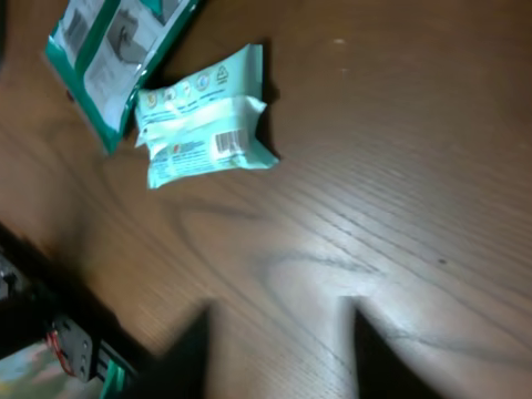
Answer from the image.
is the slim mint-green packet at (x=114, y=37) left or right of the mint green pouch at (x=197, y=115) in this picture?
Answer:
Left.
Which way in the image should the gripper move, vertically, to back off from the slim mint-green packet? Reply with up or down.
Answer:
Down.
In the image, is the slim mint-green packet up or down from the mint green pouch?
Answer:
Up.
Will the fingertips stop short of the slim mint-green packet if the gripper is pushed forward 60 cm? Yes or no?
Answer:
No.
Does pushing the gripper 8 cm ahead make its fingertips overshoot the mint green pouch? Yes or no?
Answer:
No.
